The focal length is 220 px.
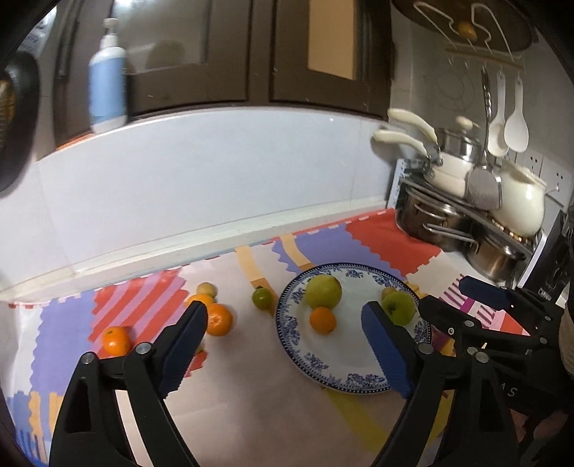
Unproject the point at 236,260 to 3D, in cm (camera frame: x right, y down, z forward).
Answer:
(-8.1, 2.7, 36.6)

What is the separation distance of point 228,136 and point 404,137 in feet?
1.15

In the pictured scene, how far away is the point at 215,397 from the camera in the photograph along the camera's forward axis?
0.18 metres

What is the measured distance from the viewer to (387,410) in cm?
16.7

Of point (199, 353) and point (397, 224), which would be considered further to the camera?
point (397, 224)

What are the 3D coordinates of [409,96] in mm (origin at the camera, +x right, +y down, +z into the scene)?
(321, -382, 407)

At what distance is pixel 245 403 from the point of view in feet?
0.59

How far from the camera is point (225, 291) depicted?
315mm

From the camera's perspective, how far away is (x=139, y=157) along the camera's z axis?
0.24 m

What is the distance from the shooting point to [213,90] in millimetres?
291

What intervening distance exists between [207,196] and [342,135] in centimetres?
27.3

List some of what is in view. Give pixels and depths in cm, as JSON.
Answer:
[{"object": "colourful bench mat", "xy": [143, 298], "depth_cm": 28.5}]

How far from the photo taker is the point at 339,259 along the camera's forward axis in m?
0.39

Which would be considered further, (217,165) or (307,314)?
(217,165)

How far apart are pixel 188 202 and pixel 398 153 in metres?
0.50

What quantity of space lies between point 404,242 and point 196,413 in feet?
1.60

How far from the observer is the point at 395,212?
0.51 metres

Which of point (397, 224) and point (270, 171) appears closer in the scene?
point (270, 171)
